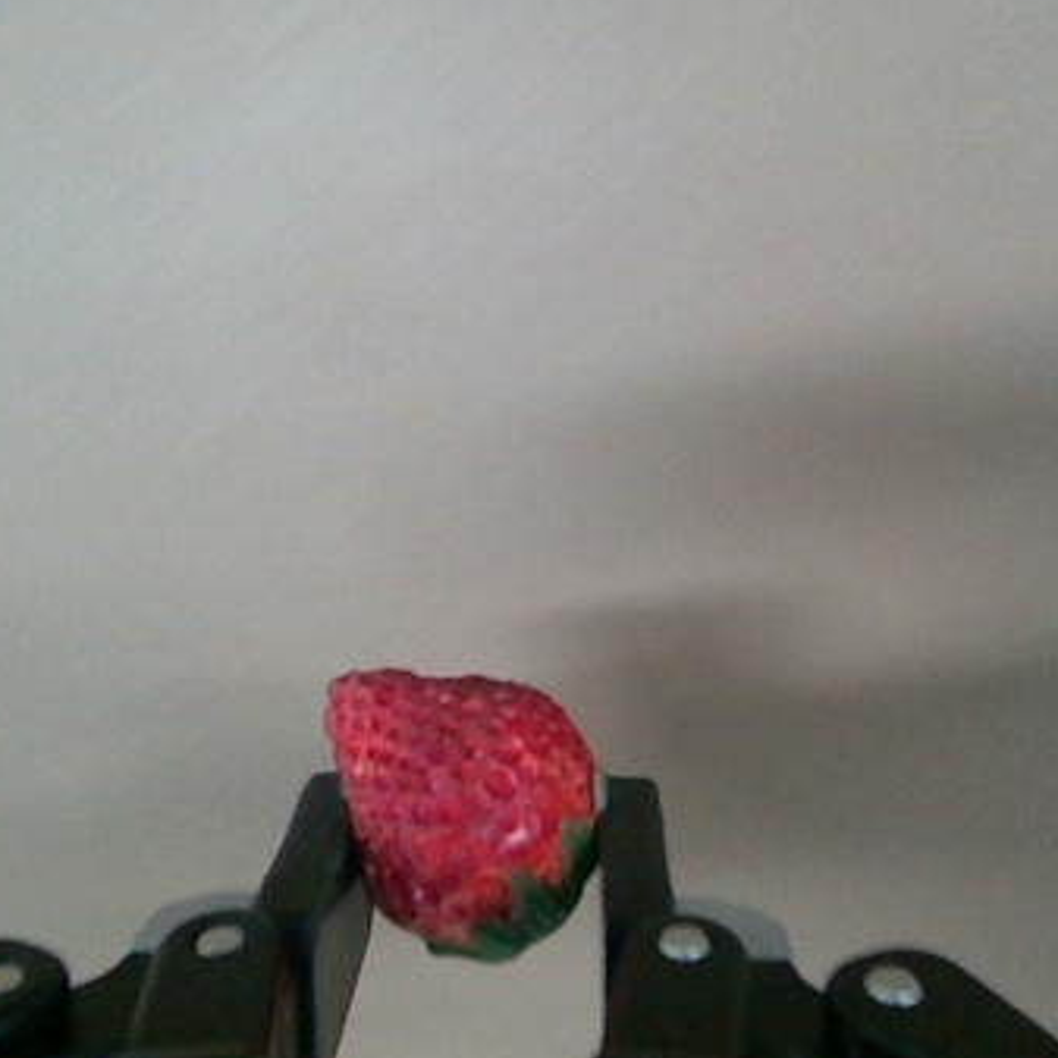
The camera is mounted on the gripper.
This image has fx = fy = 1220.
How wide should I open the fingers to get around the strawberry at (463, 805) in mm? -> About 29 millimetres
